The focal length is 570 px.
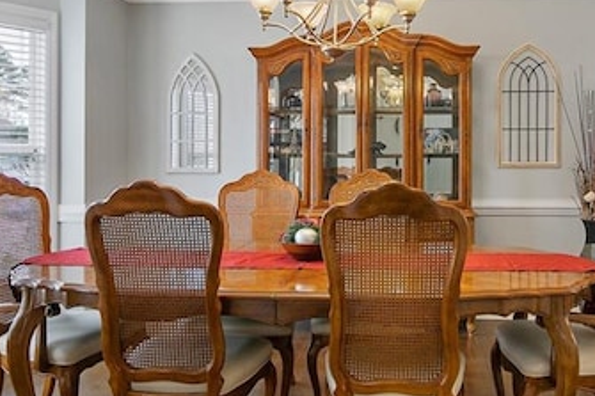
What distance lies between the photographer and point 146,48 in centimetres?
456

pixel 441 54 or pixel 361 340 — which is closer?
pixel 361 340

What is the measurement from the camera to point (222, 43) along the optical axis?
444 centimetres

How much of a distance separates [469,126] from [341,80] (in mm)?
959

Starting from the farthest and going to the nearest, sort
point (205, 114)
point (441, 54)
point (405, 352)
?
point (205, 114)
point (441, 54)
point (405, 352)

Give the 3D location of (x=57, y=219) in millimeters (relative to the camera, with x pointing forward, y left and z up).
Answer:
(4149, 1590, -128)

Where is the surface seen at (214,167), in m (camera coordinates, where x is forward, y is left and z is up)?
(4.52, 0.62, 0.24)

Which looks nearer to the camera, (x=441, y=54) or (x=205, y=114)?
(x=441, y=54)

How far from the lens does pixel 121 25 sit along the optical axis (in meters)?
4.49

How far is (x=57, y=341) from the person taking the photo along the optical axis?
7.54ft

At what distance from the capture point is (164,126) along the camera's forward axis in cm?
459

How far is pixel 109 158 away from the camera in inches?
173

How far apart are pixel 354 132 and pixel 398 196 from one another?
241 centimetres

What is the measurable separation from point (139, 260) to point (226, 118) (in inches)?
108

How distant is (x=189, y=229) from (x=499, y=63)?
3066 mm

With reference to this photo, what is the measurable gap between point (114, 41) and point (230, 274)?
113 inches

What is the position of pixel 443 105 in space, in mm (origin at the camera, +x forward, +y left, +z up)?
(3833, -1024, 649)

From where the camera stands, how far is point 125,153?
182 inches

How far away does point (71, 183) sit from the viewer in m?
4.12

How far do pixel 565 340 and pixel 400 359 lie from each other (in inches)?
23.1

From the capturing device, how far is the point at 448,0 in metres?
4.03

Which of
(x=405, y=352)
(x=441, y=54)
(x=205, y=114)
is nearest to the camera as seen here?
(x=405, y=352)

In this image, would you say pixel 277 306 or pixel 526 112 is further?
pixel 526 112
